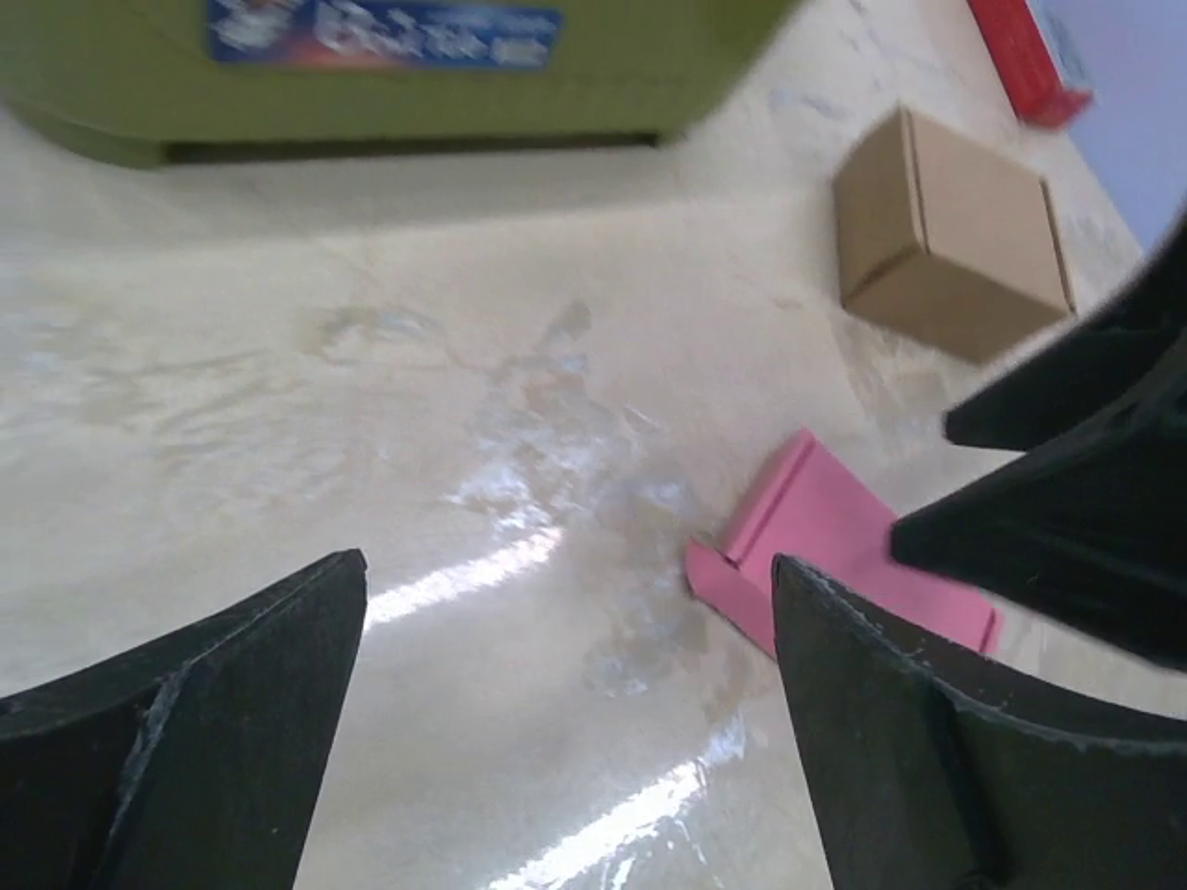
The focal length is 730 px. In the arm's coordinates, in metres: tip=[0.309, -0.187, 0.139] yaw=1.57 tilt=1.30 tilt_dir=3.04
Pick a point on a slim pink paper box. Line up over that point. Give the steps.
Slim pink paper box: at (805, 508)
Spot straight below the gripper: (443, 661)
Offset right in the picture ≈ 0.144 m
Offset up in the picture ≈ 0.069 m
Picture right, in the arm's axes = (cos(yaw), sin(yaw)) = (cos(1.57), sin(1.57)) = (0.001, 1.000)
Picture up, in the arm's axes = (-sin(yaw), cos(yaw)) = (-1.000, 0.001)
Move = offset right × picture right + offset up × picture up = 0.144 × (0.001, 1.000) + 0.069 × (-1.000, 0.001) = (-0.069, 0.144) m
Target = tip + move = (0.309, -0.187) + (-0.069, 0.144) = (0.240, -0.043) m
Length of the move = √((-0.069)² + 0.144²) = 0.160 m
Lined up to begin with (within 0.02 m)? 0.160 ≥ 0.02, so no
